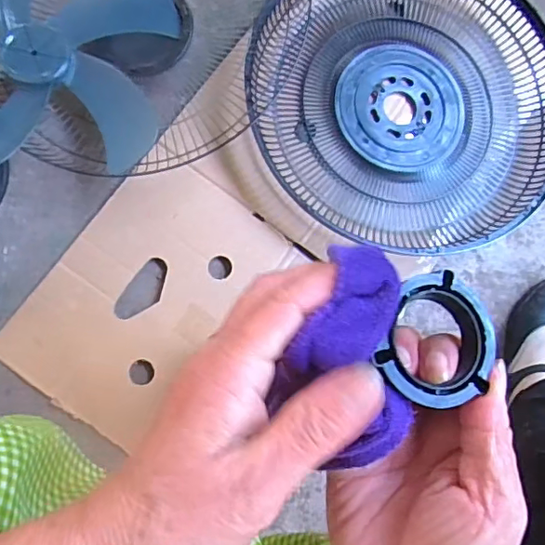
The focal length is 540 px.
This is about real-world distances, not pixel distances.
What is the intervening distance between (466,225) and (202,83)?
14.89 inches

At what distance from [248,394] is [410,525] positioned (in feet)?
0.297

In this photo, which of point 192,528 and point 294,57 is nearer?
point 192,528

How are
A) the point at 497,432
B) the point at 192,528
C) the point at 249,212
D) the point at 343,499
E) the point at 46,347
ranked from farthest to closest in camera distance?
the point at 249,212
the point at 46,347
the point at 343,499
the point at 497,432
the point at 192,528

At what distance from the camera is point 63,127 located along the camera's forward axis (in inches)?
25.31

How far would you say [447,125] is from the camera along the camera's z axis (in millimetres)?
708

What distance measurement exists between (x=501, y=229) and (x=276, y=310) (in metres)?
0.535

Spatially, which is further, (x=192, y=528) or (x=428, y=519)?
(x=428, y=519)

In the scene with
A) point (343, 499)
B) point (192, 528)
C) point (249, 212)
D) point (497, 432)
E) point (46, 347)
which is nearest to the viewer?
point (192, 528)

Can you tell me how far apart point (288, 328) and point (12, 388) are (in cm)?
50.3

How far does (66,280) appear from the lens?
0.603 meters

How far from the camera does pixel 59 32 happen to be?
24.65 inches

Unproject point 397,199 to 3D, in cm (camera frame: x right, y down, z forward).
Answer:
(15.9, -9.3, 69.0)

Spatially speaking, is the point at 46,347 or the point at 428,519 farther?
the point at 46,347

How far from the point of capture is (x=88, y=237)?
0.624 m

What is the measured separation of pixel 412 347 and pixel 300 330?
0.056m

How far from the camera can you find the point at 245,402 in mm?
194

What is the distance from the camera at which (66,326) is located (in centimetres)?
59.5

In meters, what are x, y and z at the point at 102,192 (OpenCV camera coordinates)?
(-0.206, -0.098, 0.655)

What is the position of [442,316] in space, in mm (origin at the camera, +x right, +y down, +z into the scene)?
(214, 56, 685)

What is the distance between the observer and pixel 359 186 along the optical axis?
27.13 inches

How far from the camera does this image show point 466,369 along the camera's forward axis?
22.1 cm

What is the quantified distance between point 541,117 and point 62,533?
737 millimetres
